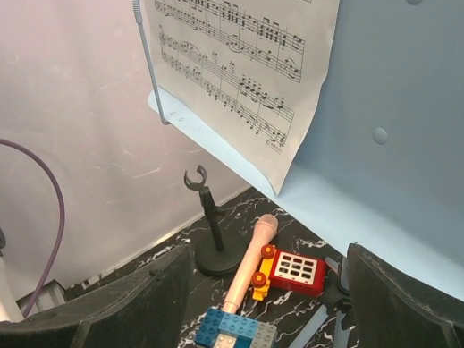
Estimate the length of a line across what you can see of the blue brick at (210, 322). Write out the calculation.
Real size ≈ 6.4 cm
Opposite edges: (202, 345), (216, 309)
Size in the image = √((216 - 202)² + (345 - 309)²) = 39 px
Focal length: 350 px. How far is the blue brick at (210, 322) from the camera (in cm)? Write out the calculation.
Depth = focal length × real size / size in the image = 350 × 6.4 / 39 = 57.4 cm
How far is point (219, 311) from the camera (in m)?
0.62
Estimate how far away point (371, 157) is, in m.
0.19
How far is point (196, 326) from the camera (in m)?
0.64
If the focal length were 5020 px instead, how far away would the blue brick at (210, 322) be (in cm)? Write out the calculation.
Depth = focal length × real size / size in the image = 5020 × 6.4 / 39 = 823.8 cm
